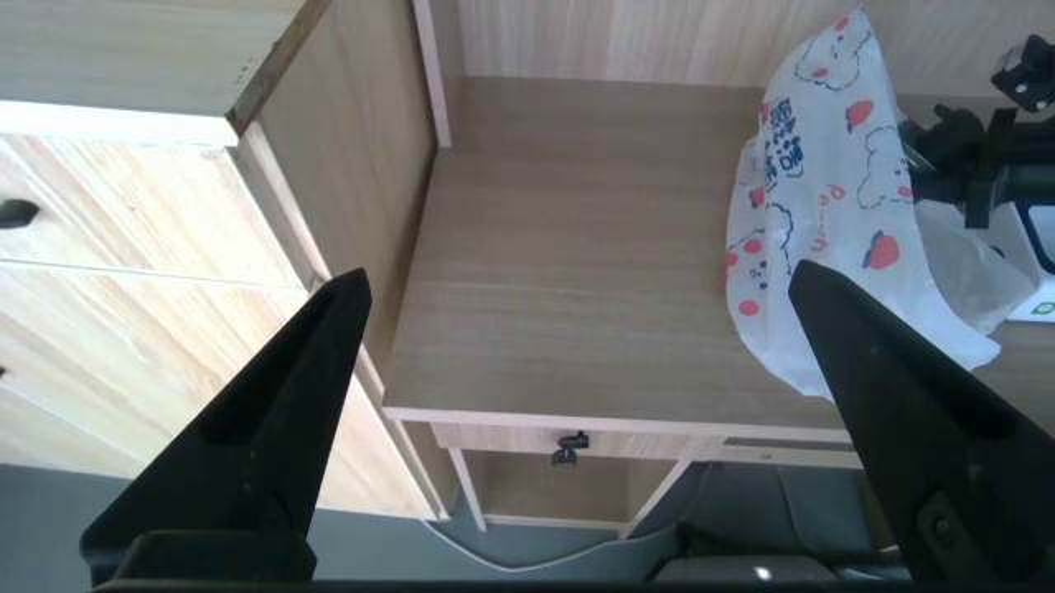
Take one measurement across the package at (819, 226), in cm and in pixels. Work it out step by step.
Physical size ≈ 15.0 cm
Edge pixels: (725, 264), (910, 190)
Size in pixels = √((910 - 725)² + (264 - 190)²) = 199 px
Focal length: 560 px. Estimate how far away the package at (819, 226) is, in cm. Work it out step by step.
Distance from the camera = focal length · physical size / size in pixels = 560 · 15.0 / 199 = 42.2 cm
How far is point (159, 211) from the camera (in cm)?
32.4
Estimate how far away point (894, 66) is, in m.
0.649
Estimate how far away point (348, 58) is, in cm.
38.3
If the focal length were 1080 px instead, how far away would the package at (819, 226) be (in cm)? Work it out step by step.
Distance from the camera = focal length · physical size / size in pixels = 1080 · 15.0 / 199 = 81.4 cm
